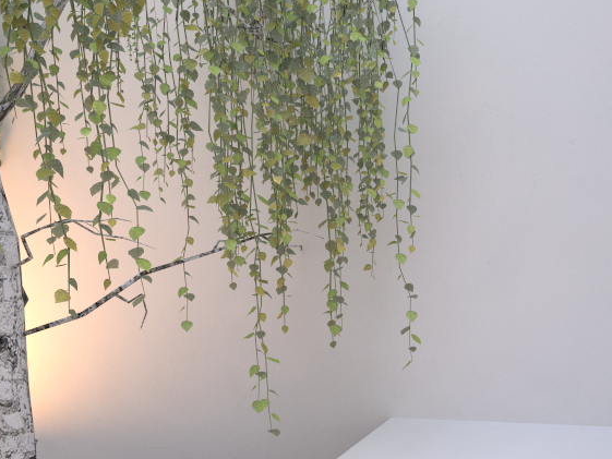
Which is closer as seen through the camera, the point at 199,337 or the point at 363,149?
the point at 363,149

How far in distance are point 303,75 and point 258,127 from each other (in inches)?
17.7

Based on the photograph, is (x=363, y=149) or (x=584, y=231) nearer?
(x=363, y=149)

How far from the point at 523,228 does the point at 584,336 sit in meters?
0.36

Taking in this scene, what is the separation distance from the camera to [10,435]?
2692 millimetres

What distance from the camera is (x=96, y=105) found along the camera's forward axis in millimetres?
1836

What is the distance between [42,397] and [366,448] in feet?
4.28

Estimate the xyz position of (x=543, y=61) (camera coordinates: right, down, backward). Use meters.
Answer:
(0.63, -0.47, -2.52)

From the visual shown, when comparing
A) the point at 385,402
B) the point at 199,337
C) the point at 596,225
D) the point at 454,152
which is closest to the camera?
the point at 596,225

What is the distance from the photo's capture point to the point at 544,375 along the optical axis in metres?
2.60

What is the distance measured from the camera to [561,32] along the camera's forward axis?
8.17ft

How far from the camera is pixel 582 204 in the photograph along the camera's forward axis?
98.5 inches

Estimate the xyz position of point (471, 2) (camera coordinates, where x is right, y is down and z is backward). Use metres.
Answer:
(0.44, -0.63, -2.60)

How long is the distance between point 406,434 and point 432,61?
107cm

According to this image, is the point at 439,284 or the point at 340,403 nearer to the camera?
the point at 439,284

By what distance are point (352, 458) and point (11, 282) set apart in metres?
0.99

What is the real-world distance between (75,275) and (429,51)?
4.50 feet

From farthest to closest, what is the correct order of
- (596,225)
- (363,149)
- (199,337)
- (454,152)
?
1. (199,337)
2. (454,152)
3. (596,225)
4. (363,149)

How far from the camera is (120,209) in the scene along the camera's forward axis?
3.18 metres

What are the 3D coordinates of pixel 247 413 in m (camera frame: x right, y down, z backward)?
(-0.18, 0.59, -3.05)

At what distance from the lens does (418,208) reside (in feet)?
8.95

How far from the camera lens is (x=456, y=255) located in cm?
269

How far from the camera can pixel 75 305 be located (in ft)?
10.8
